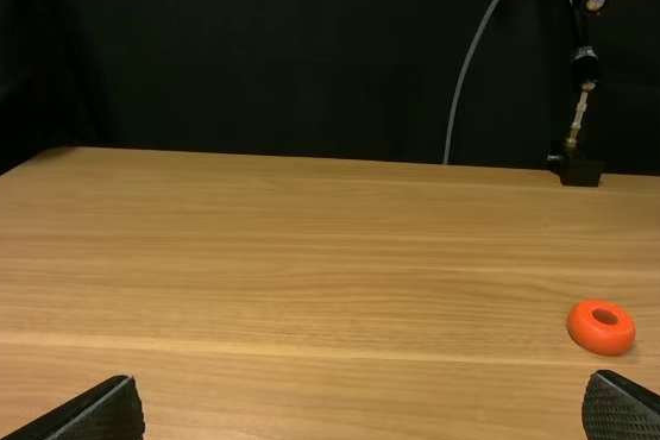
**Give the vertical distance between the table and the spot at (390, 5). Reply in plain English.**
The spot at (390, 5) is 181 mm above the table.

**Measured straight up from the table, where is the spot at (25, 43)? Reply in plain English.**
Relative to the table, the height of the spot at (25, 43) is 131 mm.

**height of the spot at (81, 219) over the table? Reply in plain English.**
Measured up from the table, the spot at (81, 219) is at 0 mm.

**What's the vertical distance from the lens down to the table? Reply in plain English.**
The camera is 224 mm above the table.

